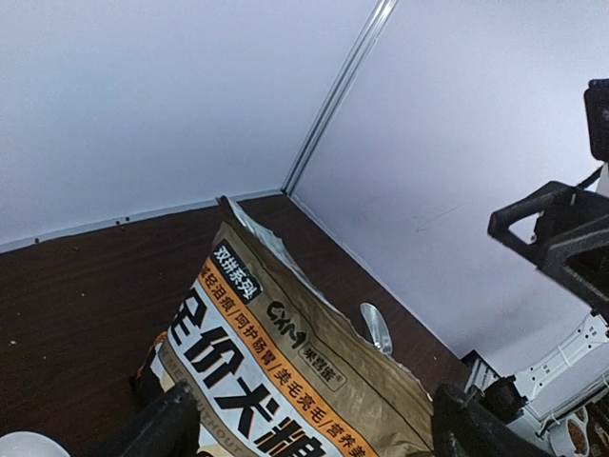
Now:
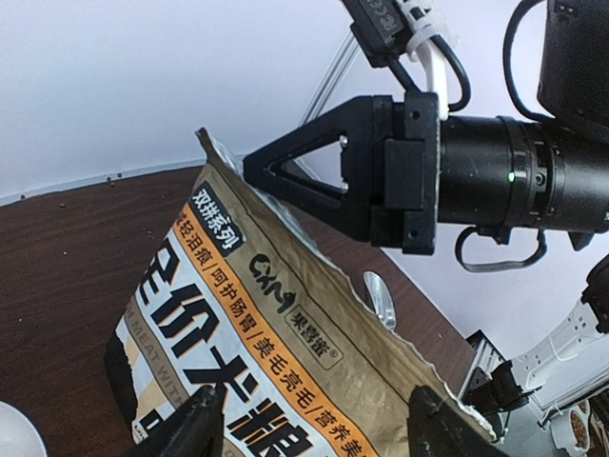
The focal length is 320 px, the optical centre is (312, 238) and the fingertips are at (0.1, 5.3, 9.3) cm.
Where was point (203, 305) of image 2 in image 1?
[229, 344]
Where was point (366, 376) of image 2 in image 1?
[366, 394]
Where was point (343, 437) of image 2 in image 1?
[350, 444]
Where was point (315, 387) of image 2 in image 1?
[325, 406]
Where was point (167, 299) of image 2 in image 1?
[198, 340]
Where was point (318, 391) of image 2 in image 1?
[328, 409]
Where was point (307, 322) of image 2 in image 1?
[316, 355]
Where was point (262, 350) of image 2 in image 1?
[281, 379]
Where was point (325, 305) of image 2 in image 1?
[329, 342]
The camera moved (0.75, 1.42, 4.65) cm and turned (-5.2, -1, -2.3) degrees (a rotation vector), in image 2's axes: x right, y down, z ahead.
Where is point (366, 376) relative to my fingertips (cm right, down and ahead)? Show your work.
In image 1: (366, 394)
Lens distortion: too large to triangulate
Depth ≈ 15.1 cm
Right of the camera ≈ 2.8 cm
Down from the camera ≈ 7.0 cm
From the fingertips = (right, down, depth) - fingertips = (2.8, 7.0, 15.1) - (0.1, 5.3, 9.3) = (2.7, 1.7, 5.8) cm
Between the fingers? no
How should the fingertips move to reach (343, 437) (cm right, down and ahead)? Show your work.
In image 1: (350, 444)
Lens distortion: too large to triangulate
Depth ≈ 15.0 cm
Right of the camera ≈ 1.7 cm
Down from the camera ≈ 10.8 cm
From the fingertips = (right, down, depth) - fingertips = (1.7, 10.8, 15.0) - (0.1, 5.3, 9.3) = (1.6, 5.5, 5.7) cm
Between the fingers? no
